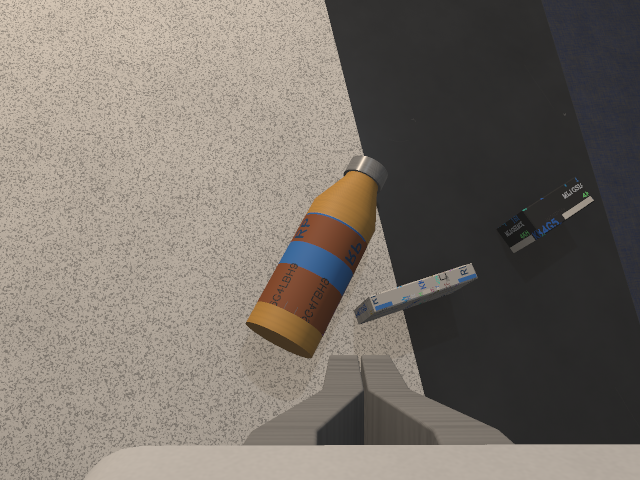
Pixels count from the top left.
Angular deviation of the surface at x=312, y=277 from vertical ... 89 degrees
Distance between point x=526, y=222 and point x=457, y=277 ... 7.9 centimetres
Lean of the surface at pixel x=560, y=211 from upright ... 90 degrees
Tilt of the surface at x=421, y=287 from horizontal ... 0 degrees
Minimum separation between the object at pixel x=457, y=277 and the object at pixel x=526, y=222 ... 6.3 centimetres
